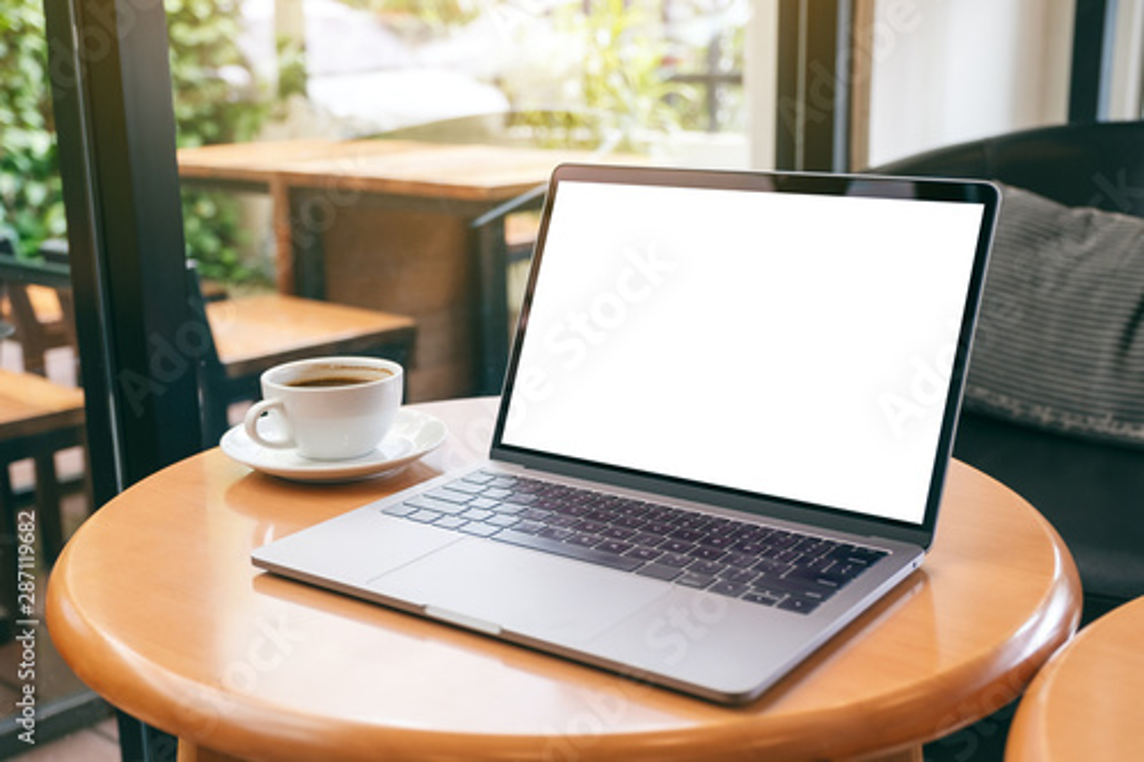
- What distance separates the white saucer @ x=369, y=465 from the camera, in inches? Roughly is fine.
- Around 46 in.
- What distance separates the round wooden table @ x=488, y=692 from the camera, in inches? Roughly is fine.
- Around 36 in.
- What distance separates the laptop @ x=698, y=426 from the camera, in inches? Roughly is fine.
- Around 44 in.
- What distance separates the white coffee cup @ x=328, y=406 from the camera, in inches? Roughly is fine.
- Around 46 in.
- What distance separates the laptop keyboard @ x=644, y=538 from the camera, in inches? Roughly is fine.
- Around 41 in.
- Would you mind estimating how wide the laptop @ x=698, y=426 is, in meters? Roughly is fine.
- Close to 0.30 m.
